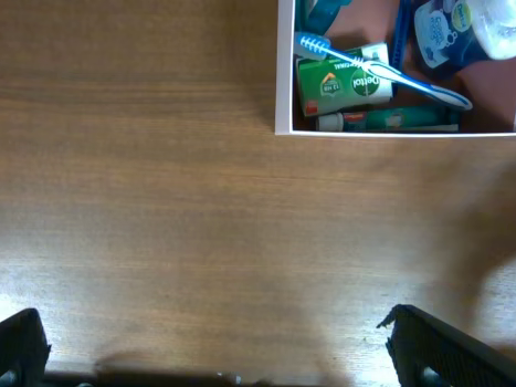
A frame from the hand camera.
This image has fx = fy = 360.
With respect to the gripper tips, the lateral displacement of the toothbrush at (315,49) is 0.085 m right.
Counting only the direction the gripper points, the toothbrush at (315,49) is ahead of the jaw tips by 0.281 m.
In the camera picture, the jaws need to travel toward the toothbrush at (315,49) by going up.
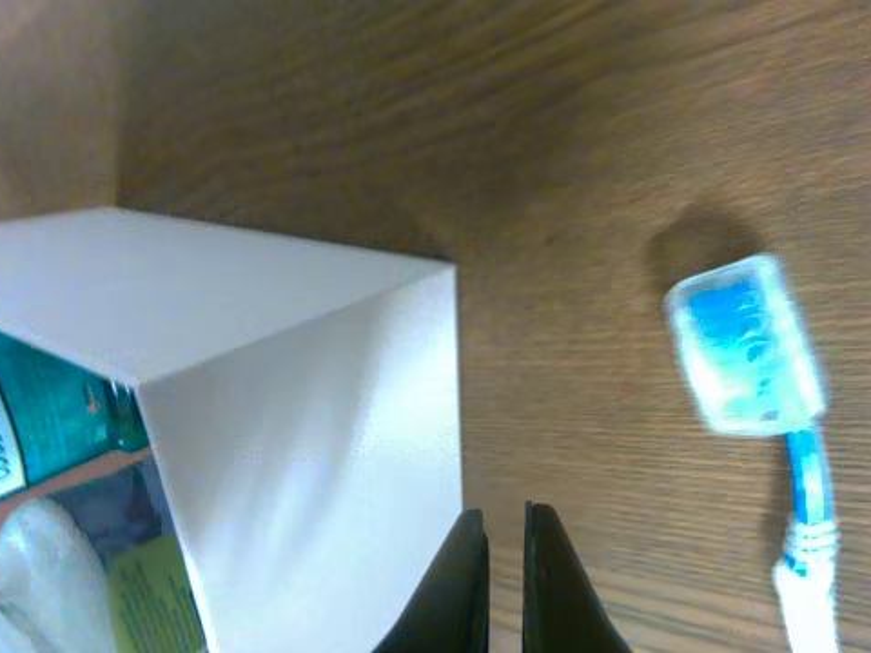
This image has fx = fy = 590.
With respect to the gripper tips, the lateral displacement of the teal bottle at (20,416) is 0.167 m left.
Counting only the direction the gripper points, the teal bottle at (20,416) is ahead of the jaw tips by 0.102 m.
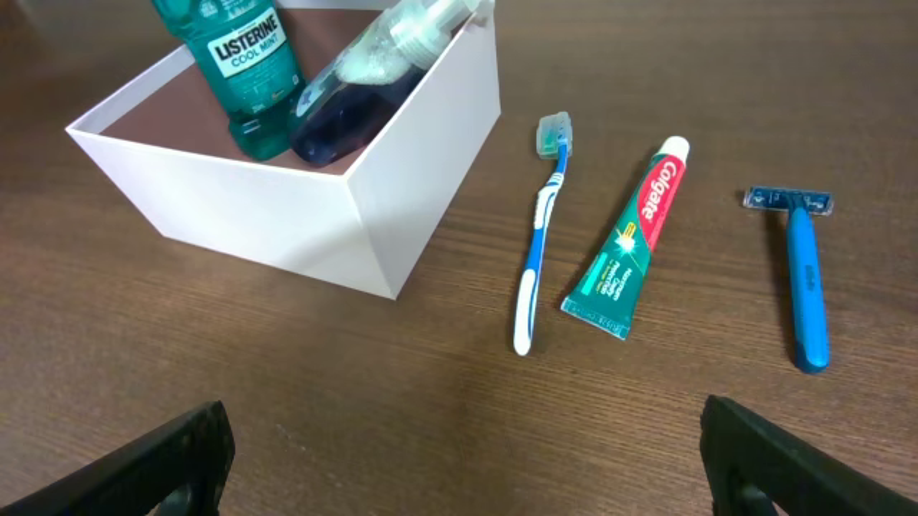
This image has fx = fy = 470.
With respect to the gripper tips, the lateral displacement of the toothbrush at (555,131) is 0.069 m right.
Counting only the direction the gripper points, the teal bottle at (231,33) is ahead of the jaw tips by 0.272 m.
